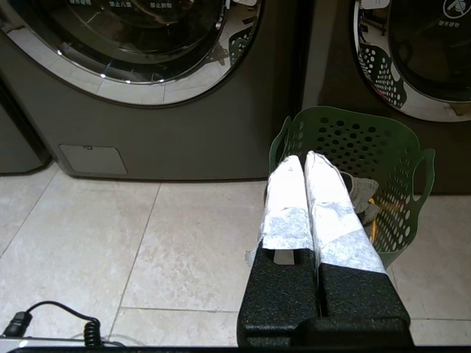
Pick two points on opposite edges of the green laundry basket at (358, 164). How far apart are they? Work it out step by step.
Physical size ~ 35.2 cm
Opposite edges: (298, 114), (418, 214)
Size in the image = sqrt((418 - 298)**2 + (214 - 114)**2) = 156 px
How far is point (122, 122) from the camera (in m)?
0.811
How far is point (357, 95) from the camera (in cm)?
75.7
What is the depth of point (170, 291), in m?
0.762
